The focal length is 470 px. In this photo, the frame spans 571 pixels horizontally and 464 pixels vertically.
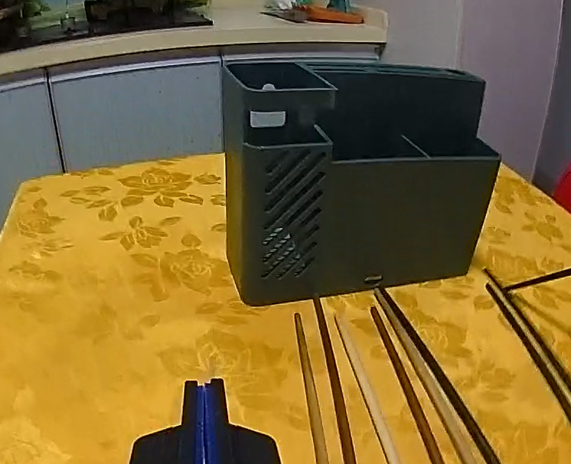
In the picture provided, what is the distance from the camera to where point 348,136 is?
0.343 m

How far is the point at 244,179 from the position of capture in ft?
0.977

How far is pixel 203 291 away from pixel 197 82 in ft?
2.307

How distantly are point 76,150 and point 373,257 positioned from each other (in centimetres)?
79.1

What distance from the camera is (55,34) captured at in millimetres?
919

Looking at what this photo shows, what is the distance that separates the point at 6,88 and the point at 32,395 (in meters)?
0.787

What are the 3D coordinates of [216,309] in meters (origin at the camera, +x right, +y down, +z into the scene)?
(-0.050, 0.057, 0.340)

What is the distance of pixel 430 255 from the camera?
0.372 metres

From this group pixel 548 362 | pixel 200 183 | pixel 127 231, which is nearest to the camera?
pixel 548 362

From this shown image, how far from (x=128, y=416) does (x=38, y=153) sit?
2.709 ft

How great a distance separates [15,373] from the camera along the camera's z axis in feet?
0.879

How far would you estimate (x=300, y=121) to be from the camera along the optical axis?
28.6 centimetres

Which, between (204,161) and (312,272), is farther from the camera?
(204,161)

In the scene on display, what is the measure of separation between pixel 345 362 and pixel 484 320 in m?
0.130

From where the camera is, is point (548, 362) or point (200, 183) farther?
point (200, 183)

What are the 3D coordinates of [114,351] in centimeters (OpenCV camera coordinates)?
(-11.4, 8.0, 29.6)

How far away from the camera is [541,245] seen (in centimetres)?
45.7

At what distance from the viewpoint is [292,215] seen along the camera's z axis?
12.44 inches

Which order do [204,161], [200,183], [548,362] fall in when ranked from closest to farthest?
[548,362] → [200,183] → [204,161]

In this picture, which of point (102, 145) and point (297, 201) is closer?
point (297, 201)

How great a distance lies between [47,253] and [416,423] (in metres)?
0.336

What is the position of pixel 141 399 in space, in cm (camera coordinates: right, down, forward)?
(-8.5, 10.1, 26.4)

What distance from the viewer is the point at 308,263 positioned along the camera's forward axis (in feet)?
1.121
